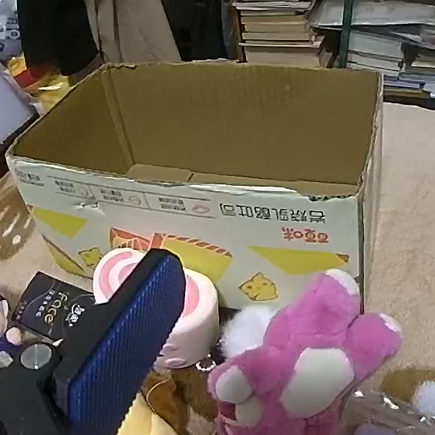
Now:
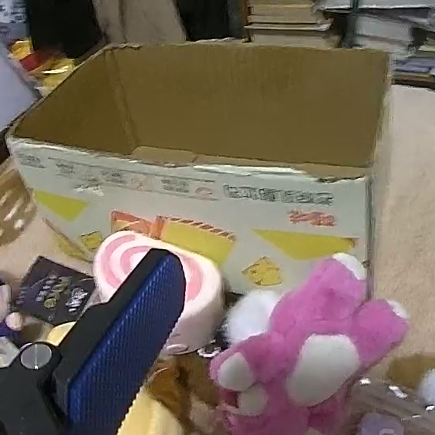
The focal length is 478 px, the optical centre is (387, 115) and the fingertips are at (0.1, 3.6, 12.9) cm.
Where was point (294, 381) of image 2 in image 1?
[289, 393]
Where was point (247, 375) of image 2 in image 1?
[243, 388]
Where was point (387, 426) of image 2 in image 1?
out of view
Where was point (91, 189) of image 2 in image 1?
[89, 206]
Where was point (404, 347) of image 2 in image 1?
[398, 360]
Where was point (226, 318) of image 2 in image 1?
[222, 333]
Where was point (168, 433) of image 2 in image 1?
out of view
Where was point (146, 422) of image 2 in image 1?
[145, 434]
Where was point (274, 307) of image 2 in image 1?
[269, 321]
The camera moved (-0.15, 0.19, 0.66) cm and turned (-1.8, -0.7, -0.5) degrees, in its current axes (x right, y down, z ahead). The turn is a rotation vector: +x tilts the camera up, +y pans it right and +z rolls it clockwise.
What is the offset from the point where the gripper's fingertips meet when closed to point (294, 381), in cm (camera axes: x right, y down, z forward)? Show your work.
Same point in image 1: (289, 393)
Lens distortion: too large to triangulate
Depth by eye ≈ 20.1 cm
Right of the camera ≈ -4.5 cm
Down from the camera ≈ 12.8 cm
Offset = (right, down, depth) - fingertips = (-4.5, 12.8, 20.1) - (0.1, 3.6, 12.9) = (-4.6, 9.2, 7.2) cm
If I closed now, would that point be between the fingertips? no
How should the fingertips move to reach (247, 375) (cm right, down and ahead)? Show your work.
Same point in image 1: (243, 388)
Lens distortion: too large to triangulate
Depth by eye ≈ 19.1 cm
Right of the camera ≈ -6.5 cm
Down from the camera ≈ 12.1 cm
Offset = (right, down, depth) - fingertips = (-6.5, 12.1, 19.1) - (0.1, 3.6, 12.9) = (-6.6, 8.5, 6.2) cm
If I closed now, would that point be between the fingertips? no
